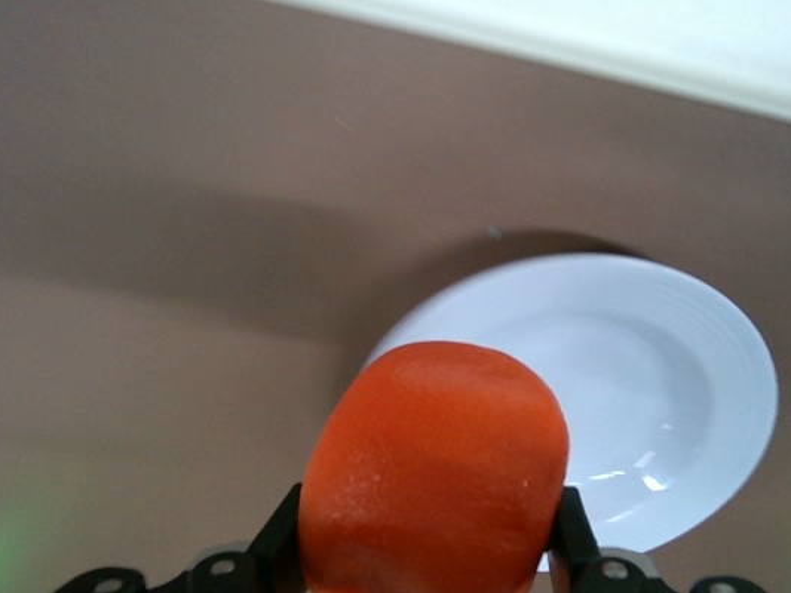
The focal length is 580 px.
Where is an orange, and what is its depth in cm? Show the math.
Position in the image: (431, 489)
Endpoints: (314, 453), (549, 537)
Size in the image = √((549 - 314)² + (537 - 453)²) = 250 px
Actual size ≈ 5.8 cm
Depth = focal length × actual size / size in the image = 580 × 5.8 / 250 = 13.5 cm
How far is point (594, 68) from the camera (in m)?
0.230
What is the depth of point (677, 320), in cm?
27.2
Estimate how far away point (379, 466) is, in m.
0.129
